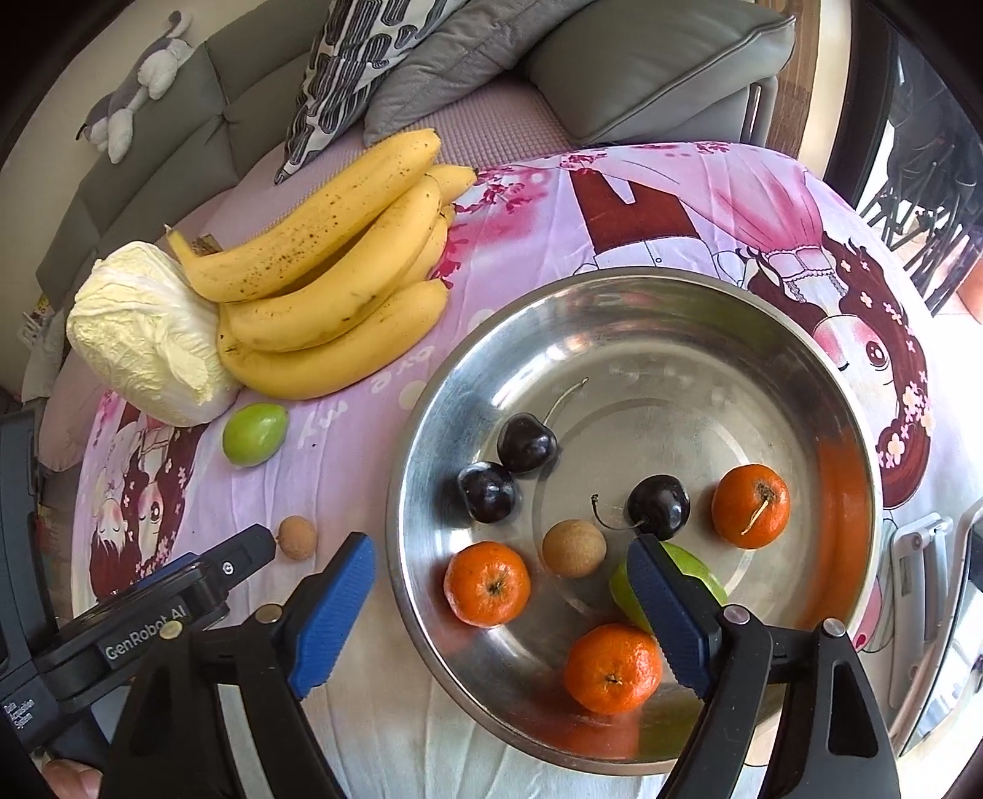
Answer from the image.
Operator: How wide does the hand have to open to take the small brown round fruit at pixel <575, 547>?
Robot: Something like 2.7 cm.
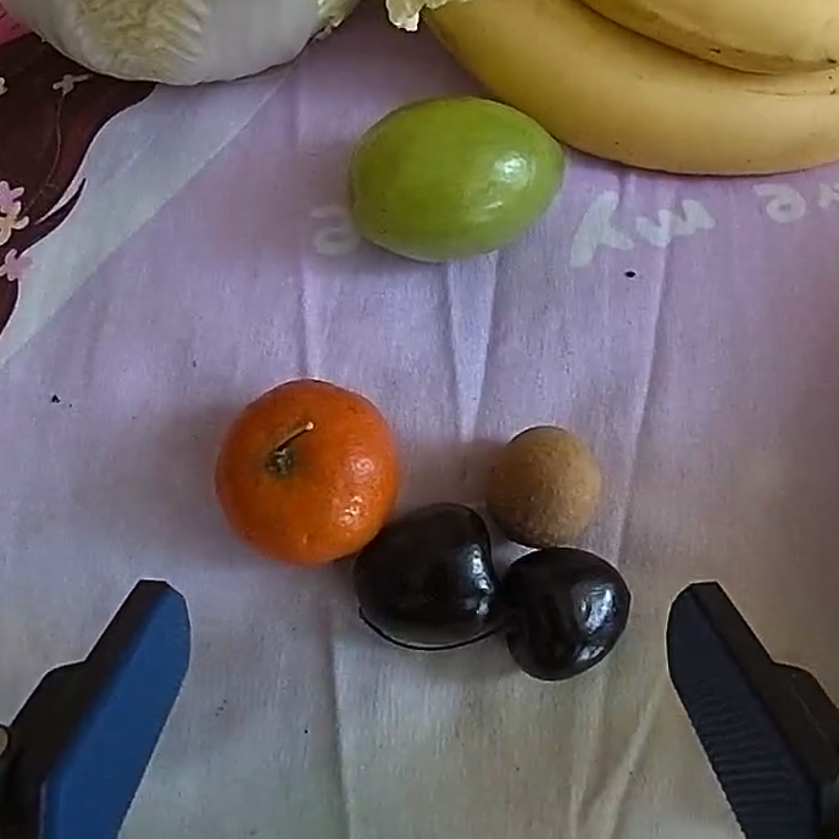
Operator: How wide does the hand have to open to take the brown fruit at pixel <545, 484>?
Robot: Something like 2.4 cm.
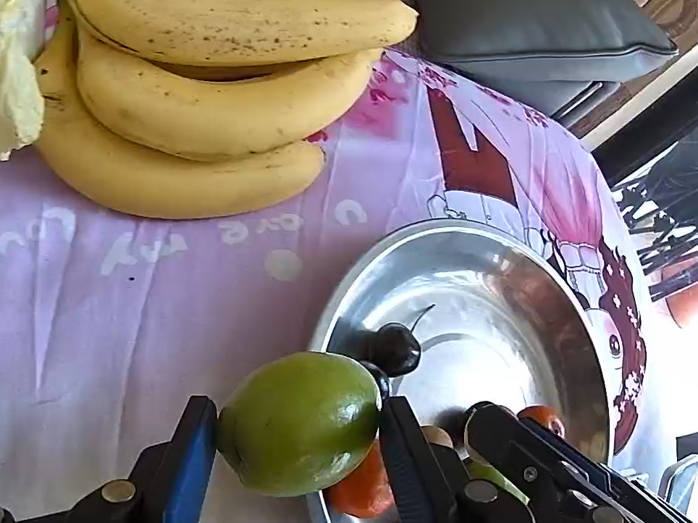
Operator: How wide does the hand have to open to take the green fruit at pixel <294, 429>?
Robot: Something like 4.5 cm.
